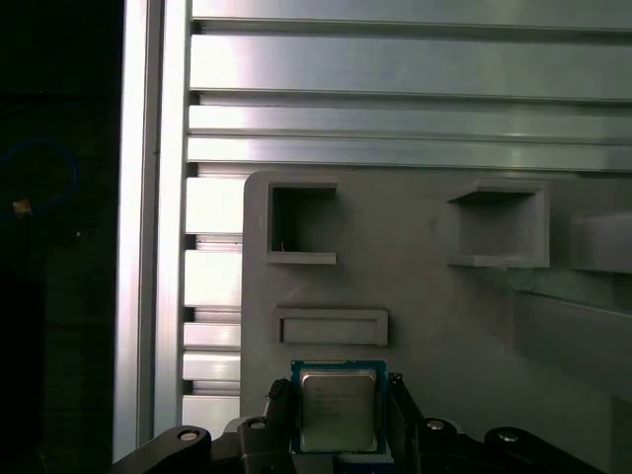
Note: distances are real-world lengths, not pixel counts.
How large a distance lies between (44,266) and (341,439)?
1187 millimetres

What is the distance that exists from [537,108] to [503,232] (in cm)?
7.9

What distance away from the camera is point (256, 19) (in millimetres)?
216

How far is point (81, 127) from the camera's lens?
3.508ft

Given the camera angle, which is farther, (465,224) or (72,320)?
(72,320)

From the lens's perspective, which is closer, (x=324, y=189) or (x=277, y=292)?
(x=324, y=189)

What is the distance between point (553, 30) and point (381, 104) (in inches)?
4.16

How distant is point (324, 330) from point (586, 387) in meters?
0.146

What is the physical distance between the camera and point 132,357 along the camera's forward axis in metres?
0.212

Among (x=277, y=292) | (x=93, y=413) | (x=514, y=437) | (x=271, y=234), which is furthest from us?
(x=93, y=413)

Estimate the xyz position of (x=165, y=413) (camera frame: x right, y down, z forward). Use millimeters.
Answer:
(-83, 95, 214)

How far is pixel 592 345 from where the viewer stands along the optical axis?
148mm

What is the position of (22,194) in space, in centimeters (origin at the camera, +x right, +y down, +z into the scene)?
(-81.0, -13.1, 106.3)

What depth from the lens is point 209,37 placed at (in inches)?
8.49

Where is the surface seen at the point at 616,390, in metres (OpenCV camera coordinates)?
(0.106, 0.053, 0.136)

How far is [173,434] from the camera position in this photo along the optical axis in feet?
0.352

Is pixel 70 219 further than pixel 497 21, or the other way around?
pixel 70 219

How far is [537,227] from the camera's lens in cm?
17.2

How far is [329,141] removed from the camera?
0.709 ft

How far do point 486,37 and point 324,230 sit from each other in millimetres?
144

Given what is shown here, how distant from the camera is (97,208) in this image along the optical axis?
106.7cm

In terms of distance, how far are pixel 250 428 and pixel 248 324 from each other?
0.100m

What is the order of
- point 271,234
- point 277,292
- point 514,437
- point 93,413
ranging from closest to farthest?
point 514,437, point 271,234, point 277,292, point 93,413
